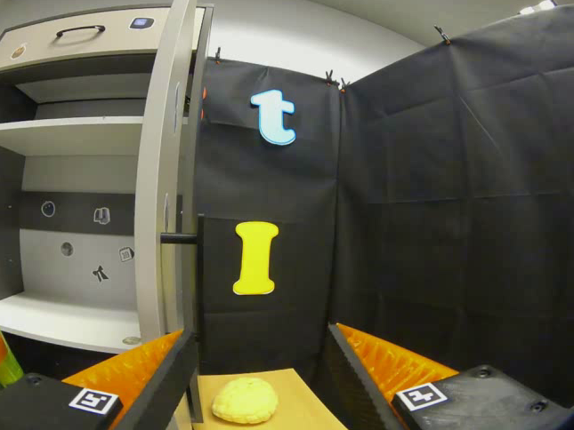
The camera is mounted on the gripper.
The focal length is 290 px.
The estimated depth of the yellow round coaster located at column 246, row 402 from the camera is 23.2 inches.
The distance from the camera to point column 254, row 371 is 44.5 inches.
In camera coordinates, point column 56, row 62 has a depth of 14.0 inches.
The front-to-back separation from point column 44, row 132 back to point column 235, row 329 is 28.1 inches.
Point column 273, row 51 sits 52.5 inches from the camera.
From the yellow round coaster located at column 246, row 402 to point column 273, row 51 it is 68.7 inches.
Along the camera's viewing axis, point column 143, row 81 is 21.7 inches out.
